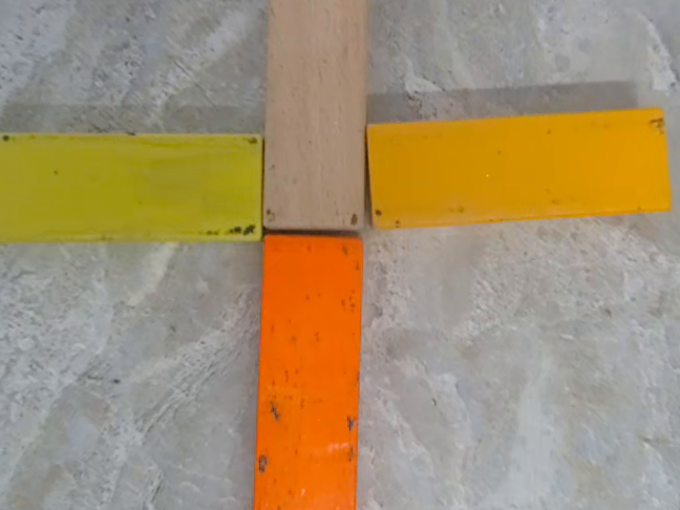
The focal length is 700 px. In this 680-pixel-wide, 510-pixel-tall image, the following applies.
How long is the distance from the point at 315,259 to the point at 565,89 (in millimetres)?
94

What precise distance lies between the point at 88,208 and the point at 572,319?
14.7cm

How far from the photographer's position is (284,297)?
0.671ft

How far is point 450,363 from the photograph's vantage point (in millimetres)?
220

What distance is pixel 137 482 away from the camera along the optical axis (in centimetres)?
22.2

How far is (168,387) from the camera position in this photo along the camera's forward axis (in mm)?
220

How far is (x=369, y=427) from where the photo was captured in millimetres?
221

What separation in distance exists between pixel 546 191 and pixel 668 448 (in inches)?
3.41

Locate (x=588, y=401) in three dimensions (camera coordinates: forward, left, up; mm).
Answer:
(221, -78, -41)

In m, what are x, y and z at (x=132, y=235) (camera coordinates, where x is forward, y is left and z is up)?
(0.204, 0.057, 0.006)

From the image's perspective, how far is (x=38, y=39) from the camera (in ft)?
0.701

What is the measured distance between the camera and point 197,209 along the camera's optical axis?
20.3 centimetres

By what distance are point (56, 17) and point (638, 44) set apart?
182mm

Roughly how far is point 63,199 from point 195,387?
0.064 meters

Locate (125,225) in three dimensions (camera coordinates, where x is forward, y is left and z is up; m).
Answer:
(0.203, 0.059, 0.009)

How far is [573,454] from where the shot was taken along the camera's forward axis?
22.2cm

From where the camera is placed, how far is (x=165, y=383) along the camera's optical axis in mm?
220

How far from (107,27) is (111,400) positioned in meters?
0.104
